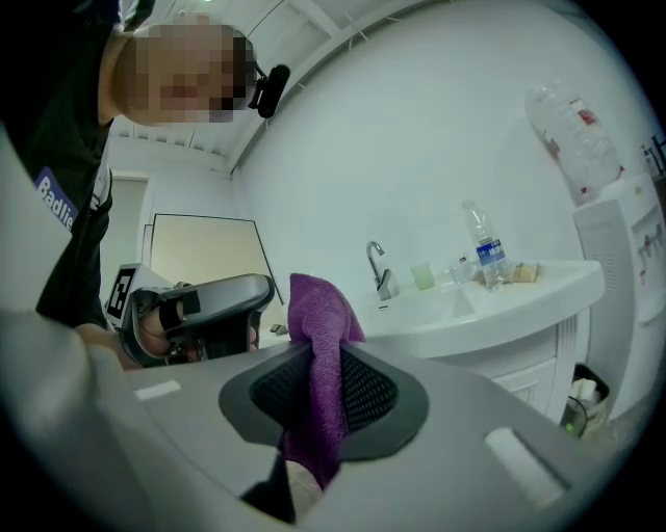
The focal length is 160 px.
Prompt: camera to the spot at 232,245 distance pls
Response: I'd say 1268 millimeters.

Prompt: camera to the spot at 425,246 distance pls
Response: I'd say 663 millimeters.

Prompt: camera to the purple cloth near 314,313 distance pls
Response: I'd say 103 millimeters.

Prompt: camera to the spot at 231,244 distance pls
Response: I'd say 1261 millimeters.

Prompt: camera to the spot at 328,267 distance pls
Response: I'd say 1007 millimeters.

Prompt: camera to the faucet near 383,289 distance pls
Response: I'd say 670 millimeters.

